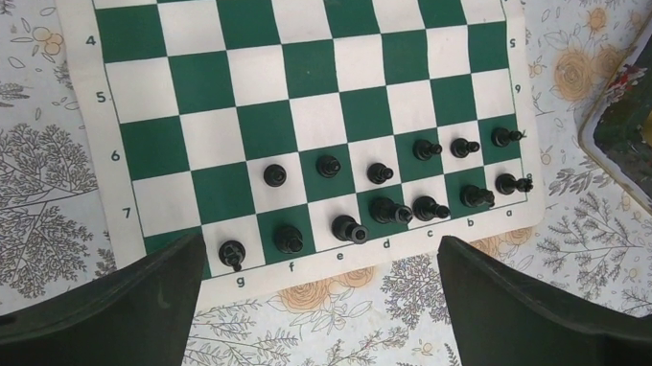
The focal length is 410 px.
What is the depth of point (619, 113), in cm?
33.1
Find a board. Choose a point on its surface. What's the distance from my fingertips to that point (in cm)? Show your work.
Where the fingertips would meet: at (322, 243), depth ≈ 14.9 cm
Board: at (257, 62), depth ≈ 28.0 cm
Forward = object depth - fingertip depth = 28.0 - 14.9 = 13.1 cm
Right of the fingertips ≈ -4.6 cm
Down from the fingertips ≈ -10.6 cm
Distance = √(forward² + right² + down²) = √(13.1² + (-4.6)² + (-10.6)²) = 17.5 cm
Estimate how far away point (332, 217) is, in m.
0.30
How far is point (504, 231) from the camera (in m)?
0.34
